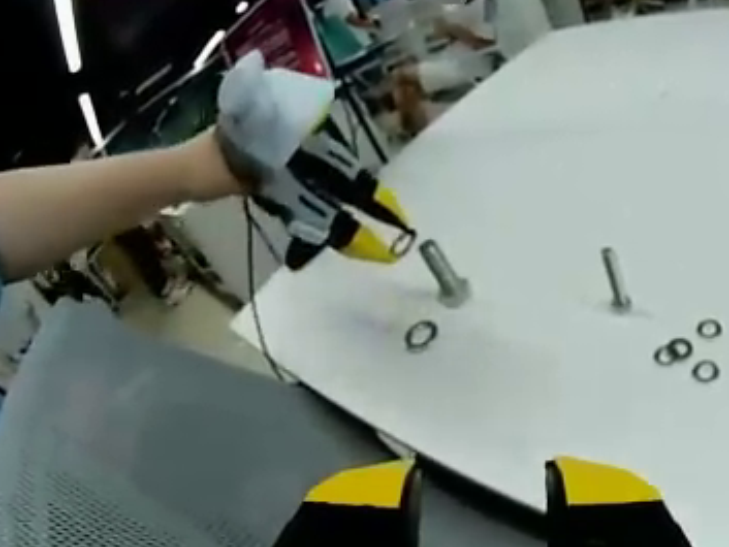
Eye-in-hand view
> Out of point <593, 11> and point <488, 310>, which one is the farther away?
point <593, 11>
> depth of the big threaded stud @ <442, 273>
16.1 inches
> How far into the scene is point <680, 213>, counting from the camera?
12.9 inches
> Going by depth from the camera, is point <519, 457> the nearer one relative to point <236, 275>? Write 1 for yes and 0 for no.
1
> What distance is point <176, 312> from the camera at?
136.0 inches
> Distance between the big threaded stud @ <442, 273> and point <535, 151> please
11.1 inches
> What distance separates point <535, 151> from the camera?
22.1 inches
